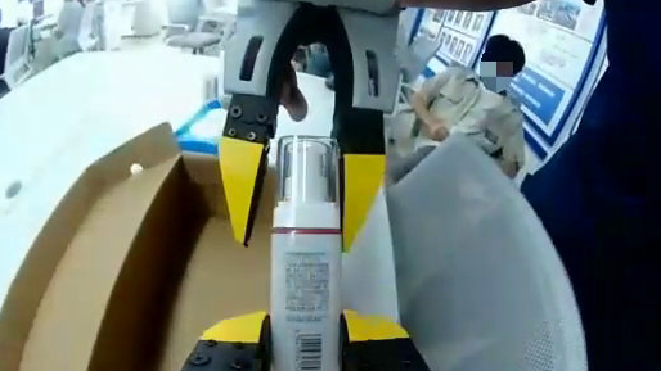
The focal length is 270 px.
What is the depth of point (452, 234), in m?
0.303
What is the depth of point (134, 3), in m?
2.887
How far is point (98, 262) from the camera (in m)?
0.166
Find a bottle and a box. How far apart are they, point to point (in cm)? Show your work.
Bottle: pixel (305, 274), depth ~ 9.8 cm
Box: pixel (103, 274), depth ~ 15.1 cm
Offset across the image ~ 15.0 cm
Depth offset = 15.1 - 9.8 = 5.3 cm
Straight-line distance = sqrt(offset across the image**2 + depth offset**2) = sqrt(15.0**2 + 5.3**2) = 15.9 cm
